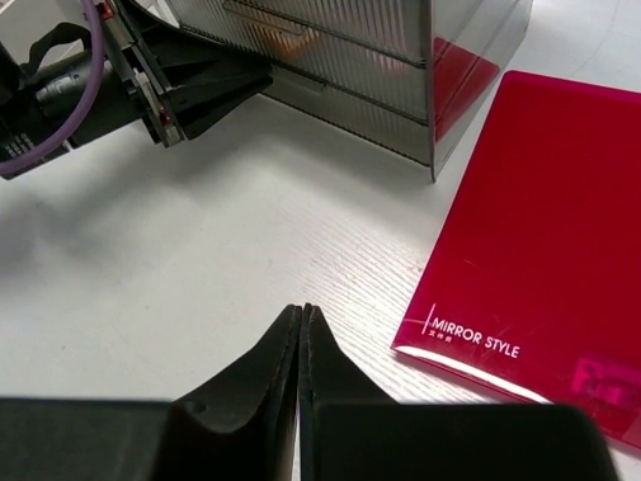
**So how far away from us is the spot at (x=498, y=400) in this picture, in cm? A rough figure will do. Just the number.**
29

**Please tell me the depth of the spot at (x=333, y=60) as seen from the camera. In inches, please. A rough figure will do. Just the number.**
13

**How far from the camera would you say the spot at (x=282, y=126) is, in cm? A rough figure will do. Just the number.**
42

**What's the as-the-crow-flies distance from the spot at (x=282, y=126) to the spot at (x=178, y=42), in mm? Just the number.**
105

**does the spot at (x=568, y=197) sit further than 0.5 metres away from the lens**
no

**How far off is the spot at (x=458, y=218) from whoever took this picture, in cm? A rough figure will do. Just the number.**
35

